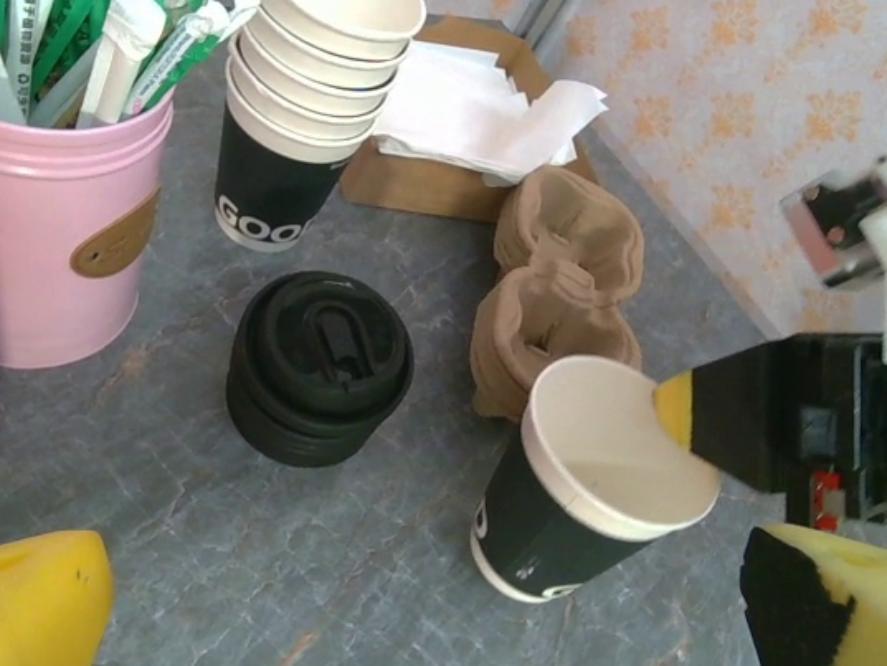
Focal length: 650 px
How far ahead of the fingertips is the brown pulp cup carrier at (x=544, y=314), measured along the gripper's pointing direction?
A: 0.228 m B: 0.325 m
B
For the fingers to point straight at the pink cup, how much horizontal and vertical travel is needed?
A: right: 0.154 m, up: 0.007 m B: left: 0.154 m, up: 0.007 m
B
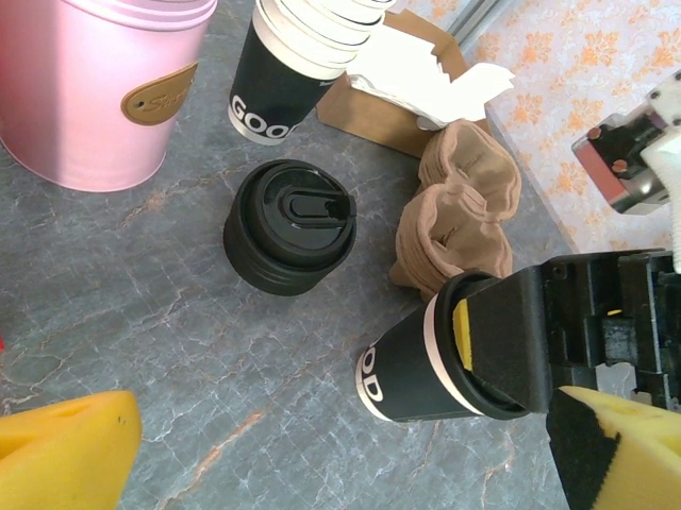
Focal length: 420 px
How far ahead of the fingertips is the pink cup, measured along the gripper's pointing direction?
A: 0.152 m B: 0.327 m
A
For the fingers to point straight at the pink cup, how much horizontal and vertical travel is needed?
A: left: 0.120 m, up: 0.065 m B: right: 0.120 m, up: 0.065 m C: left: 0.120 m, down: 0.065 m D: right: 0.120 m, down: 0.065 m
A
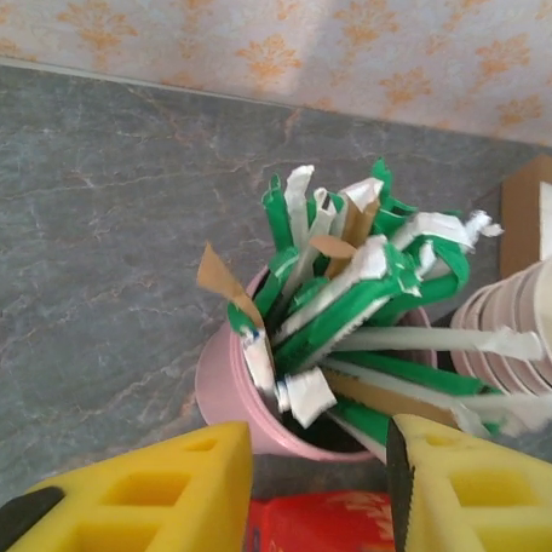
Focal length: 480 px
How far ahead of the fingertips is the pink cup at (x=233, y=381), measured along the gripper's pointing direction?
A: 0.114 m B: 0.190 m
A
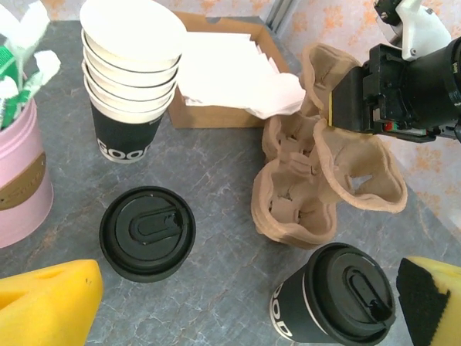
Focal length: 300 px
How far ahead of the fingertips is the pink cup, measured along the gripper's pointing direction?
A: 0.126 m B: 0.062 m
A
